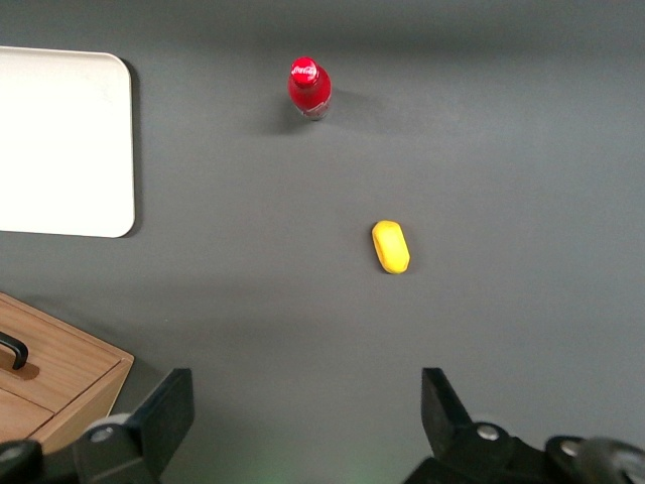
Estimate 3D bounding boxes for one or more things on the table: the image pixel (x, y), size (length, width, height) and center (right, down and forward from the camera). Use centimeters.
1. red bottle: [309, 86], [4.5, 4.4, 18.2], [-1.2, -17.8, 48.2] cm
2. yellow object: [391, 248], [7.8, 4.4, 4.6], [10.1, 0.6, 58.2] cm

